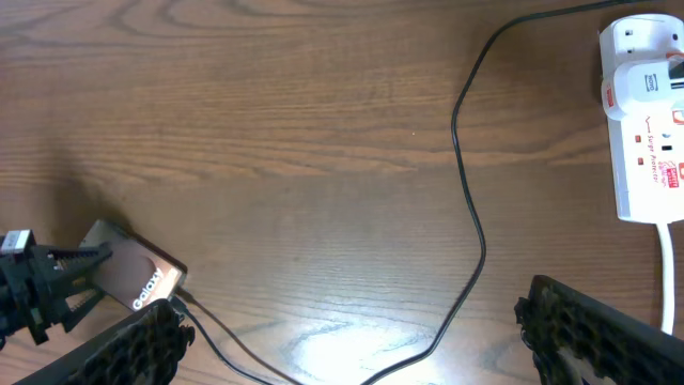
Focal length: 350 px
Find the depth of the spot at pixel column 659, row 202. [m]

Somewhere near 0.327 m.

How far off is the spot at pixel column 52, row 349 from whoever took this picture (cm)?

The spot at pixel column 52, row 349 sits about 50.5 cm away.

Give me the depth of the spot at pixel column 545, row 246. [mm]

That's 370 mm.

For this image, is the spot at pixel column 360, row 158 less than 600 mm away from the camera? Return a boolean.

True

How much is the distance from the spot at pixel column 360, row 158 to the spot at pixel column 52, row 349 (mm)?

Best guess: 528 mm.

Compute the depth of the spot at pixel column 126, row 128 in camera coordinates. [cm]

50.6 cm or so.

